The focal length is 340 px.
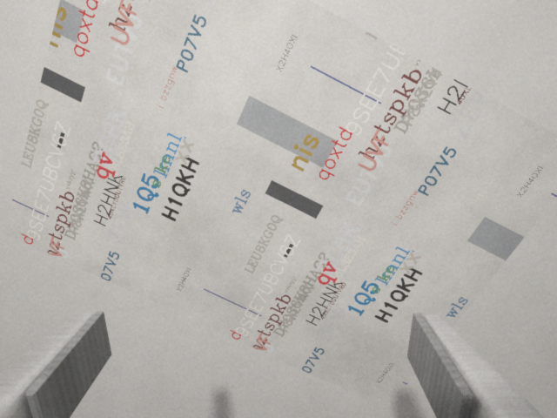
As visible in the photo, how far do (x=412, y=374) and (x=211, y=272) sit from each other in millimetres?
157

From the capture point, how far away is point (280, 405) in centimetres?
25.6

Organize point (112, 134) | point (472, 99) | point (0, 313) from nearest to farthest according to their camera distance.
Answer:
point (472, 99) → point (112, 134) → point (0, 313)

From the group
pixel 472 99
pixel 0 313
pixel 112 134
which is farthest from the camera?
pixel 0 313

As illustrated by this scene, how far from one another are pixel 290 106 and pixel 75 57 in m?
0.125

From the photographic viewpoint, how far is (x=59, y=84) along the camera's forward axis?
197 millimetres

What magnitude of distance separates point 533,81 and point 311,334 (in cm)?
19.9

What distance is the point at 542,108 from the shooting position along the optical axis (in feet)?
0.598

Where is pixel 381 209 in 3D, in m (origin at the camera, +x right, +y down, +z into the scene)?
(0.062, 0.000, 0.205)

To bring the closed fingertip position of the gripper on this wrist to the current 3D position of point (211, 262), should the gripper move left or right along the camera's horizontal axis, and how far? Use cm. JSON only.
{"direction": "left", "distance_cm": 3.8}

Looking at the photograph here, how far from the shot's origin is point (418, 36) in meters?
0.177

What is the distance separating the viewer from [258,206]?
8.29 inches

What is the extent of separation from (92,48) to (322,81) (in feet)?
0.426

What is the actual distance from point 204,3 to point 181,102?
53 millimetres

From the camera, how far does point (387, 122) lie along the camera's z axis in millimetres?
190

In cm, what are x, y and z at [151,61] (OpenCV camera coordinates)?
(-7.1, -8.3, 19.0)

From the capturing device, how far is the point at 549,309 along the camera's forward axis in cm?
21.7

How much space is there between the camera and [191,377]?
25.5 centimetres

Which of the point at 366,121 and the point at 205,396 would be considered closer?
the point at 366,121

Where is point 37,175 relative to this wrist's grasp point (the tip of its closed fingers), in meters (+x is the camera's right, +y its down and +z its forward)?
(-0.146, -0.060, 0.111)

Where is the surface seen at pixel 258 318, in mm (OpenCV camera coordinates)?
(-14, 76, 235)

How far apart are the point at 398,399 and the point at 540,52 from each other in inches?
9.25

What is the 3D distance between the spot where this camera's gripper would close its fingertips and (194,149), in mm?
131

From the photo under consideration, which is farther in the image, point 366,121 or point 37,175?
point 37,175

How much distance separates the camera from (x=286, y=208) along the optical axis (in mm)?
209

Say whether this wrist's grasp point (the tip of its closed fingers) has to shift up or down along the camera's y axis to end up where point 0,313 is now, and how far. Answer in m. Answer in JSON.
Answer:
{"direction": "down", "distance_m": 0.038}
